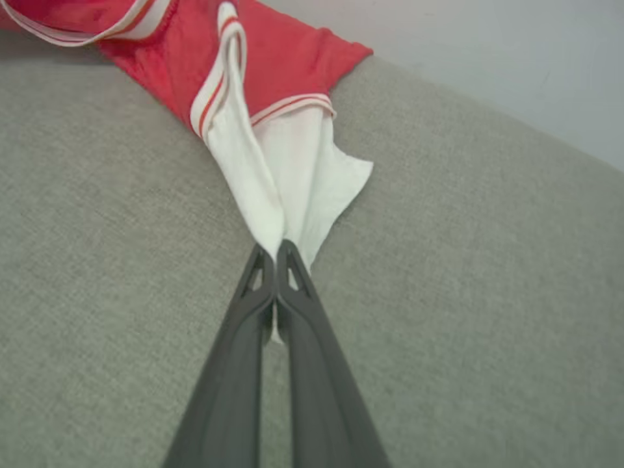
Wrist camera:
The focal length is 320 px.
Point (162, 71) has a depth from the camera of 199 millimetres.
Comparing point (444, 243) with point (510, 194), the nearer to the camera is point (444, 243).
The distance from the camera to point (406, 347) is 162 millimetres.
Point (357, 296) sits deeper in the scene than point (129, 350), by 38 millimetres.
